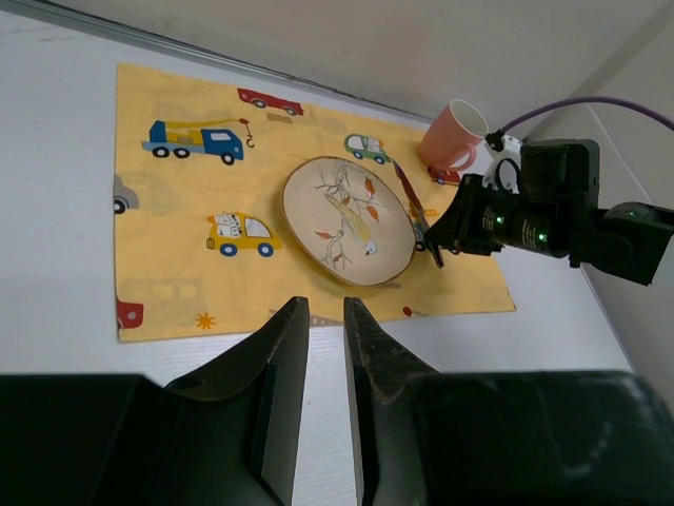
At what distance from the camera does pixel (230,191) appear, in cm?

approx. 49.4 cm

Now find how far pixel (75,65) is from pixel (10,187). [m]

approx. 0.188 m

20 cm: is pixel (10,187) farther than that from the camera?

yes

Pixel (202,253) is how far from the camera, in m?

approx. 0.440 m

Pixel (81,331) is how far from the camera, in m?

approx. 0.353 m

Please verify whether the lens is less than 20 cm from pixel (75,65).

no

